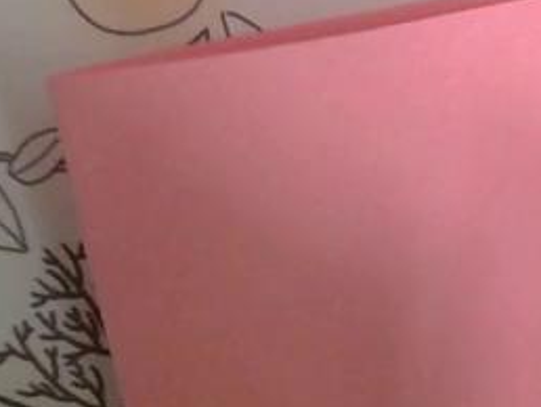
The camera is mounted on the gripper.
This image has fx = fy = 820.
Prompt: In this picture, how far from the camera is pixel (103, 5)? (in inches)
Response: 2.9 inches

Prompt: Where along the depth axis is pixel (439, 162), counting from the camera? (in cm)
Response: 8.2 centimeters

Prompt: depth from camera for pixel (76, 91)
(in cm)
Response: 7.0 centimeters

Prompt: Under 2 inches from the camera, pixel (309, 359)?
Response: no

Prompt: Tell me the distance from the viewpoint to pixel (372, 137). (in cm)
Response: 7.8 centimeters

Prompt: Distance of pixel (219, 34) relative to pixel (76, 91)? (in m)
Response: 0.014 meters

